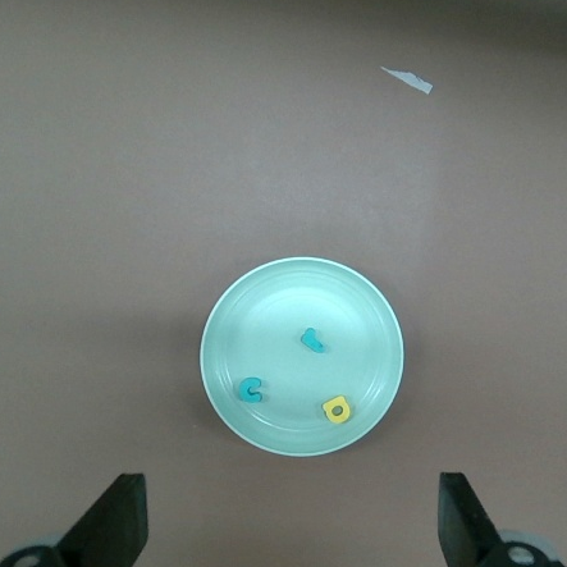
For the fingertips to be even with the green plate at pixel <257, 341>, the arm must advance 34cm.
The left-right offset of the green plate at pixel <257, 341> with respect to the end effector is 6cm to the left.
